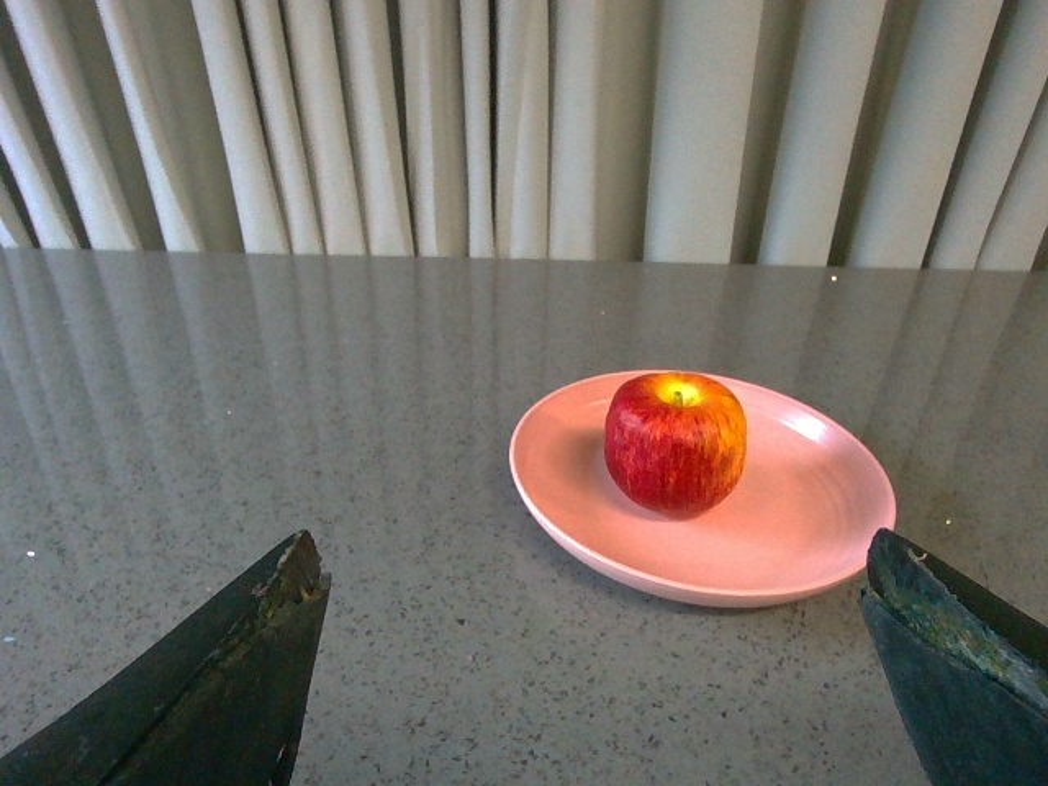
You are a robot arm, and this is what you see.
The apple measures 0.07 m across.
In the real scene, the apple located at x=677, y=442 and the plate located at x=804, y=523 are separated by 0.09 m, point to point.
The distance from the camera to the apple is 0.30 m.
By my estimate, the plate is 0.33 m from the camera.
